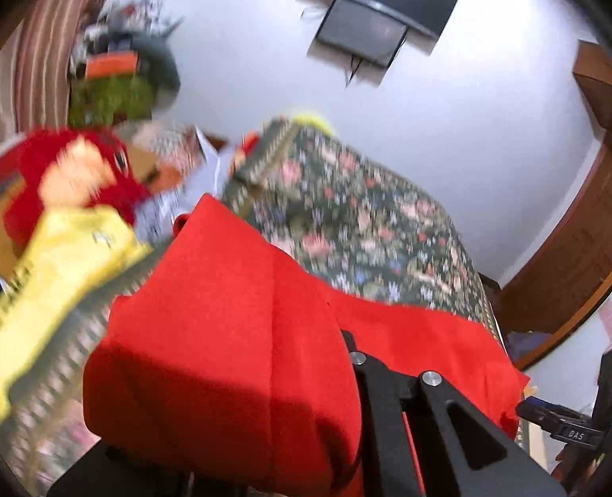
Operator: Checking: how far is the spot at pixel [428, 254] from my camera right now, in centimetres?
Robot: The depth is 48.1 centimetres.
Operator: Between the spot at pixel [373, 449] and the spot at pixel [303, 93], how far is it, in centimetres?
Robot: About 134.2 centimetres apart.
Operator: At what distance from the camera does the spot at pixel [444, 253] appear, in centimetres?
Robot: Somewhere near 49.1 centimetres.
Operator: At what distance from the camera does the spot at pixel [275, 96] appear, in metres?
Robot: That's 1.098 metres.
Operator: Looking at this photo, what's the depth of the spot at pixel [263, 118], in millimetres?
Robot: It's about 1182 millimetres away.
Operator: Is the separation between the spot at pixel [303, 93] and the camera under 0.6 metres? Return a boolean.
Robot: False
